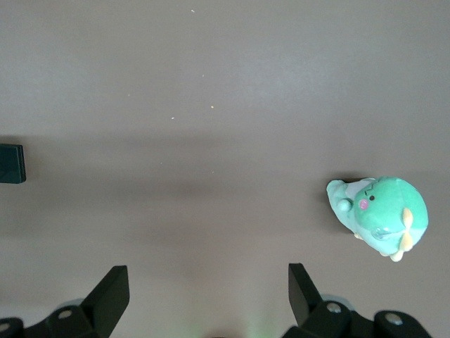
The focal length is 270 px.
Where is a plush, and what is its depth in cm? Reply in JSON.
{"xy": [380, 215], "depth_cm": 40.9}
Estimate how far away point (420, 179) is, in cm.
56.0
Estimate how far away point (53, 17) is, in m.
0.52
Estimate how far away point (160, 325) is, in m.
0.68
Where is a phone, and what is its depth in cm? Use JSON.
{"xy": [12, 164], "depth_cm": 56.9}
